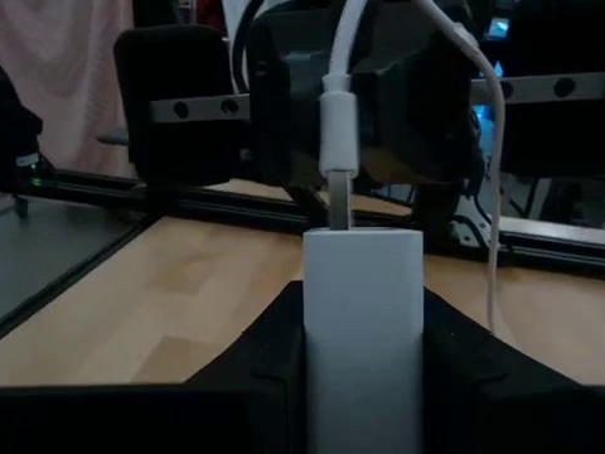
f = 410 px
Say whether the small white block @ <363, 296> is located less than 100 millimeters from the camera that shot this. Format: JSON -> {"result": true}
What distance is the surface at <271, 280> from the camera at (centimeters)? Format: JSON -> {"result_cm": 44.2}
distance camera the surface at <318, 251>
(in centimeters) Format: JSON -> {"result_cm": 8.1}
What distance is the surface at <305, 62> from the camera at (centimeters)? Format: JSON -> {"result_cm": 12.7}
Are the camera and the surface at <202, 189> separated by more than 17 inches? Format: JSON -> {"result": true}
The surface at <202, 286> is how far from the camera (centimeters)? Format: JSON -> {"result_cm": 42.2}
